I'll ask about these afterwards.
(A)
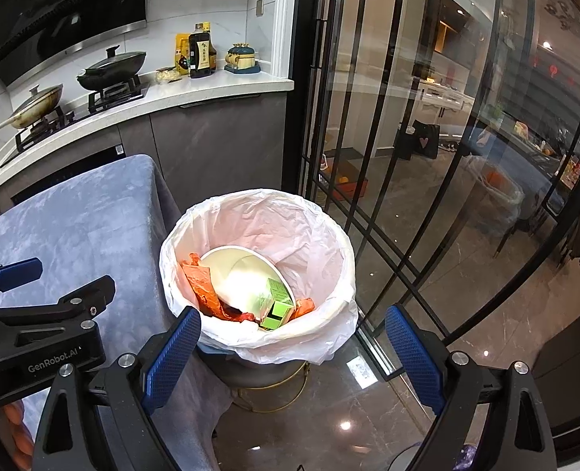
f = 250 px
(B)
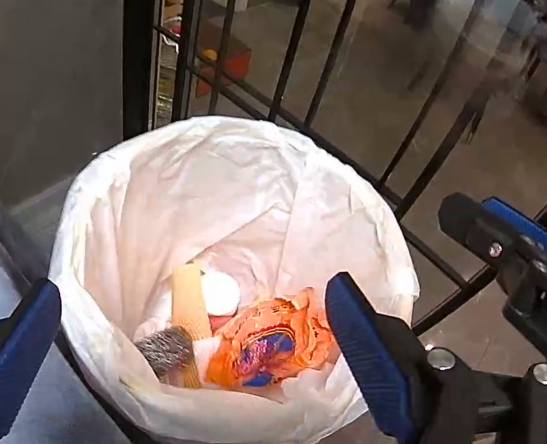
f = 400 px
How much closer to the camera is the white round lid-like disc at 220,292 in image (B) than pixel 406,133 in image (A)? 7.2 cm
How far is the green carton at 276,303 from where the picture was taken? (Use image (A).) about 29.8 cm
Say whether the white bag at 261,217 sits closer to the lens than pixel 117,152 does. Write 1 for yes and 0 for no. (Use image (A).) 1
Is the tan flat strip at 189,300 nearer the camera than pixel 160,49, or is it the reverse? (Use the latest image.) the tan flat strip at 189,300
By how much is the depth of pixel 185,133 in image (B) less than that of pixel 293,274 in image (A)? 15.8 cm
